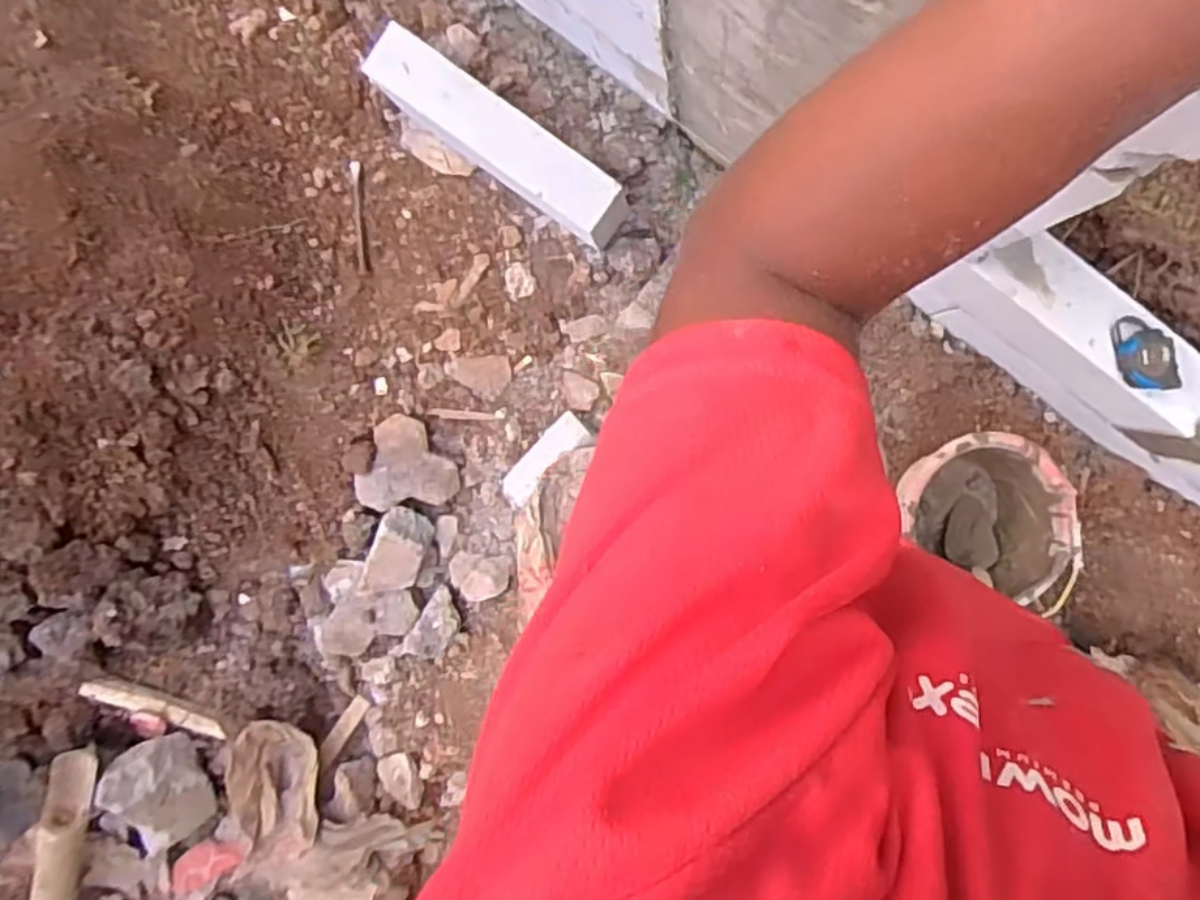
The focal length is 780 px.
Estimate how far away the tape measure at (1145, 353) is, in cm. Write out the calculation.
Edge pixels: (1137, 317), (1137, 389)
True size ≈ 9.7 cm
Size in pixels = 389 − 317 = 72 px
Depth = focal length × true size ÷ size in pixels = 780 × 9.7 ÷ 72 = 105.1 cm
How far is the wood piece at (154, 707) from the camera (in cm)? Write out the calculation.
Edge pixels: (78, 686), (226, 732)
True size ≈ 30.6 cm
Size in pixels = √((226 − 78)² + (732 − 686)²) = 155 px
Depth = focal length × true size ÷ size in pixels = 780 × 30.6 ÷ 155 = 154.0 cm
